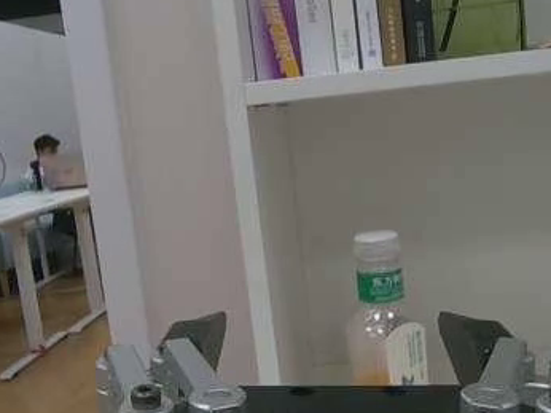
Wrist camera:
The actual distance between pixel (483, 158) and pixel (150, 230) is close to 41.9 cm.
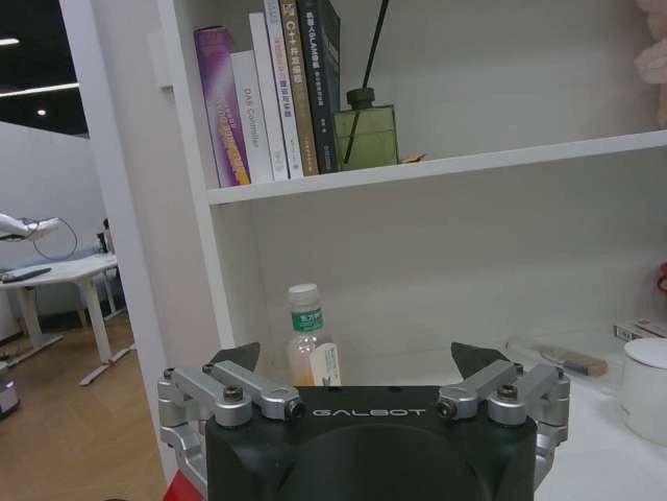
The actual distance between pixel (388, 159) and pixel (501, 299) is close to 36.4 cm.
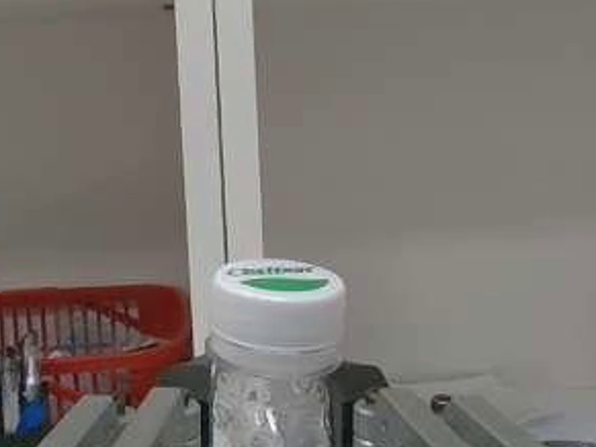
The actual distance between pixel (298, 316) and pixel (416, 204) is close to 49.3 cm.
